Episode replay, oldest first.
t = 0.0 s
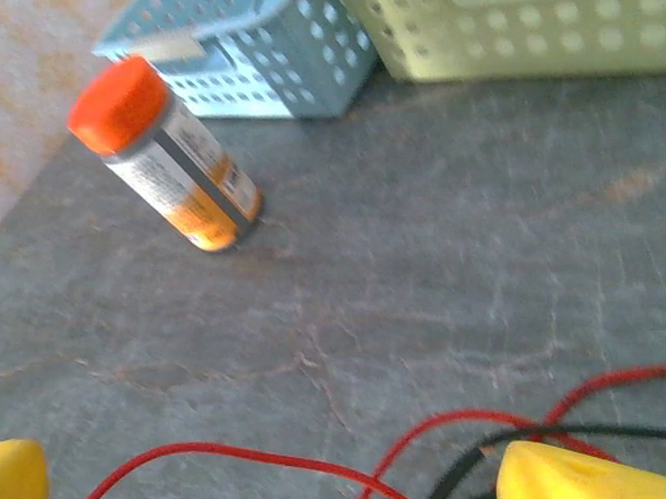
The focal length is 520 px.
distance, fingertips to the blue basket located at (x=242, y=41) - 25cm.
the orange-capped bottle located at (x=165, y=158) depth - 26cm.
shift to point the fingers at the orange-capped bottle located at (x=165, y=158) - 5cm to the left and 1cm up.
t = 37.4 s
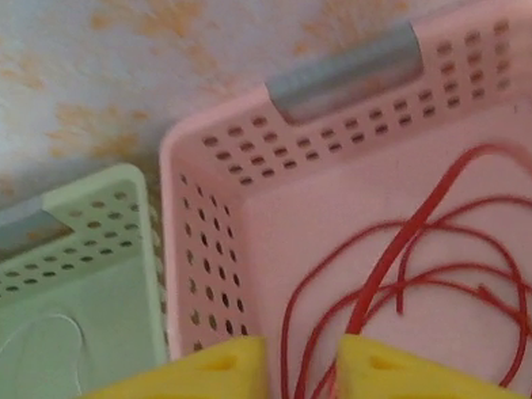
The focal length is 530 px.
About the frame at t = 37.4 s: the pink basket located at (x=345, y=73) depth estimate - 27cm.
